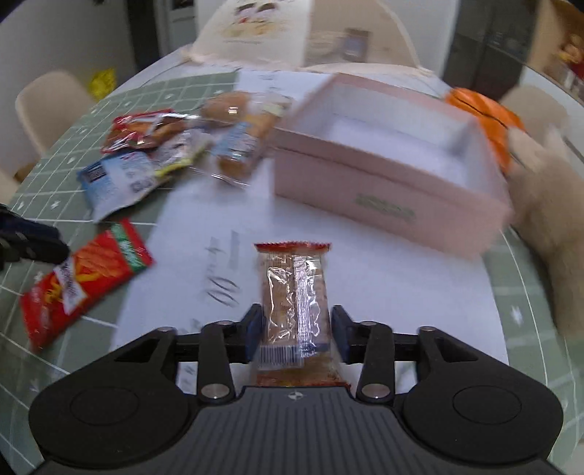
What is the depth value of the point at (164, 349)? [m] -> 0.07 meters
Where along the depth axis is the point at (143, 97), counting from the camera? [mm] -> 415 millimeters
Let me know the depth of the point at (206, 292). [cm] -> 19 centimeters
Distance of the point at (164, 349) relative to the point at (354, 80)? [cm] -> 36 centimeters
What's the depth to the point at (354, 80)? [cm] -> 30 centimeters
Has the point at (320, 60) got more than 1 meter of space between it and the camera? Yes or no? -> No
